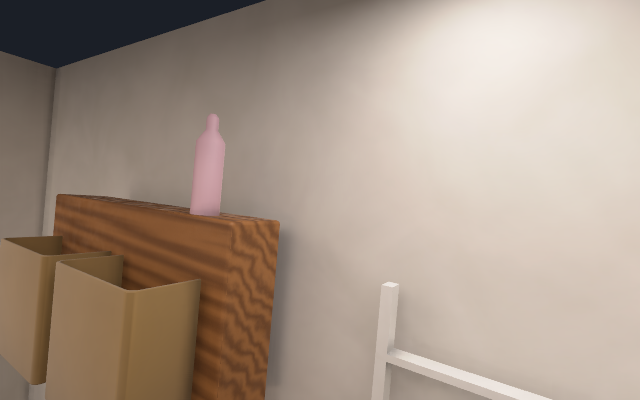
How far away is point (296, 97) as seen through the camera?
3.048 feet

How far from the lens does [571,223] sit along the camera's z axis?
23.19 inches

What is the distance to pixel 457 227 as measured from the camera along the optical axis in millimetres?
689

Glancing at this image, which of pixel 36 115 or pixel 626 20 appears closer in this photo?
pixel 626 20

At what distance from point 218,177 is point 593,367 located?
2.716 ft

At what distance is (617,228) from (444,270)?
294 millimetres

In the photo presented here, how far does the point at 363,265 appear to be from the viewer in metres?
0.799

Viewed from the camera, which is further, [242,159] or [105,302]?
[242,159]

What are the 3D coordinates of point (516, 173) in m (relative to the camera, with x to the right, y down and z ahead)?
(0.377, -0.051, 0.637)

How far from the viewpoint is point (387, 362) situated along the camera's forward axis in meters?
0.673

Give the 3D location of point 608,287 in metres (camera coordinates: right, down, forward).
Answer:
(0.486, 0.147, 0.559)

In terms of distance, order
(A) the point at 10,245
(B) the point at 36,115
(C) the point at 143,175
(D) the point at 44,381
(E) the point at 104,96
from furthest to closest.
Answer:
1. (B) the point at 36,115
2. (E) the point at 104,96
3. (C) the point at 143,175
4. (A) the point at 10,245
5. (D) the point at 44,381

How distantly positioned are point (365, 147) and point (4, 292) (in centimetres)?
111.1

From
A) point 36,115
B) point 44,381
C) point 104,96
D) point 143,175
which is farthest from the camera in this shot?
point 36,115

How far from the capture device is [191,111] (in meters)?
1.176

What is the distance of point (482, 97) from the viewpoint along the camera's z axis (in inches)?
26.57

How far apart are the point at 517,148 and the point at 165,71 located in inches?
48.23

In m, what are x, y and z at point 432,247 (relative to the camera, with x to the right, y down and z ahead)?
(0.242, 0.102, 0.715)

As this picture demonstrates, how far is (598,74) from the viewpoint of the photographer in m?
0.578

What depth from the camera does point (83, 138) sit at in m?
1.614

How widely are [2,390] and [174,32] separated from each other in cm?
203.2

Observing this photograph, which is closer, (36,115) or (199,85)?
(199,85)

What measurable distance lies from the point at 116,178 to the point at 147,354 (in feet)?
3.367
